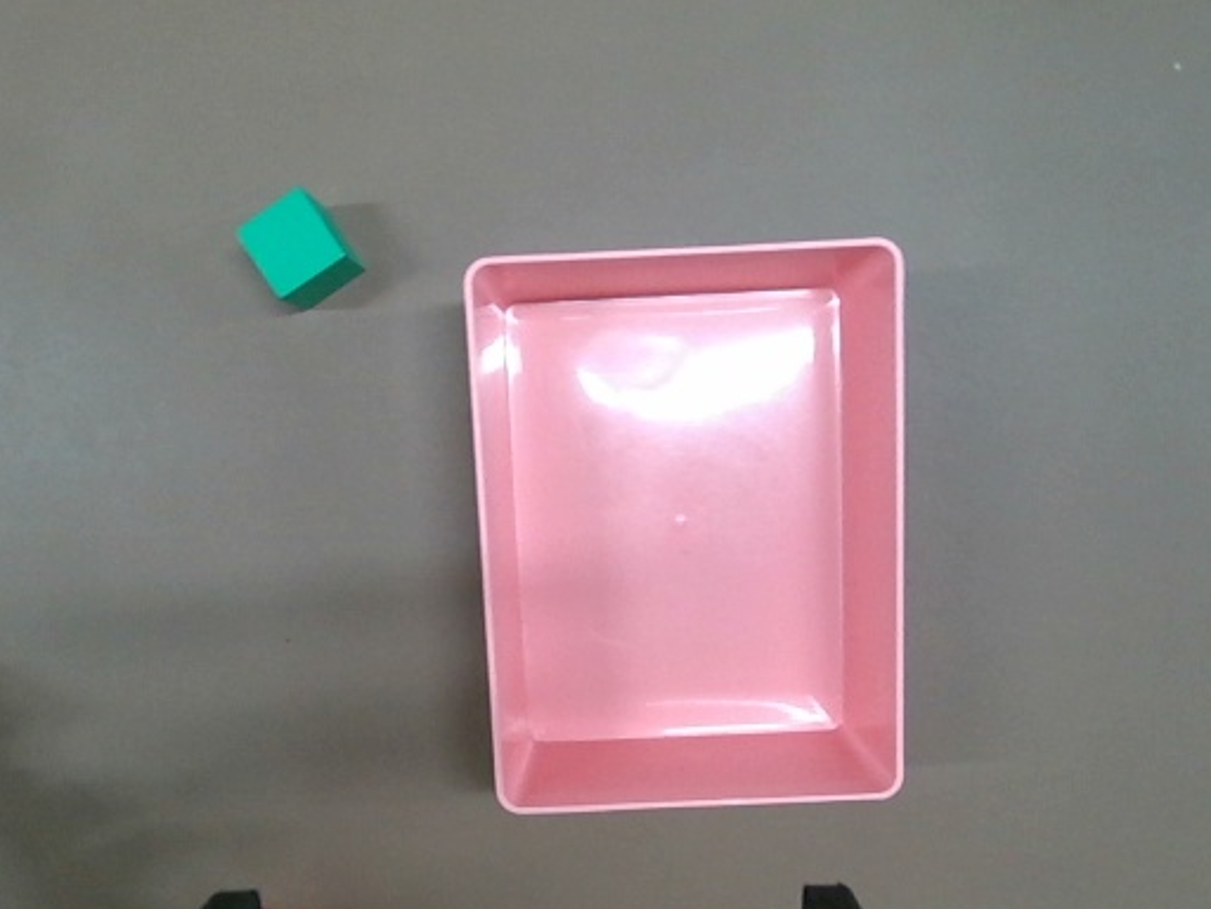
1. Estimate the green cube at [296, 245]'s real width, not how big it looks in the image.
Around 5.5 centimetres
